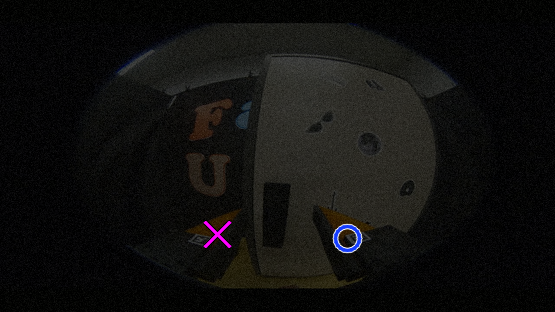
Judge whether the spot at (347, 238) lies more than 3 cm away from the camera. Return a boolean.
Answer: true
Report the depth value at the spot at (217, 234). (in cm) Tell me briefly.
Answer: The spot at (217, 234) sits 8.9 cm from the camera.
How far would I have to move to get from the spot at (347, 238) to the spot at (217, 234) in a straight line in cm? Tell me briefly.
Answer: The distance from the spot at (347, 238) to the spot at (217, 234) is 9.6 cm.
